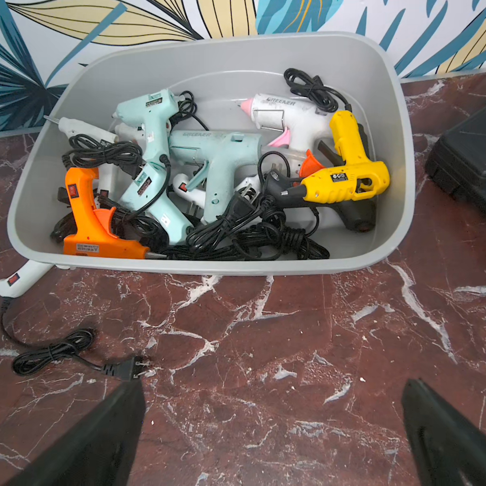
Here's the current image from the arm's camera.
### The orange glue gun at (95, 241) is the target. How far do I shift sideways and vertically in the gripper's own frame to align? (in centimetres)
left: 21.7 cm, down: 6.4 cm

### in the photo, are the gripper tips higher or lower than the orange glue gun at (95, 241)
lower

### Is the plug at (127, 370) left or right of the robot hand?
left

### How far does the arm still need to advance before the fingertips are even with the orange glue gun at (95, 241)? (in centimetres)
23.3 cm

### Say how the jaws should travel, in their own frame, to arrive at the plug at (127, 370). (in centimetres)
left: 16.5 cm, down: 17.5 cm, forward: 15.2 cm

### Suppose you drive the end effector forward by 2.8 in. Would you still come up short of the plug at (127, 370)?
yes

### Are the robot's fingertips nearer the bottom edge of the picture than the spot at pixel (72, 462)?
no

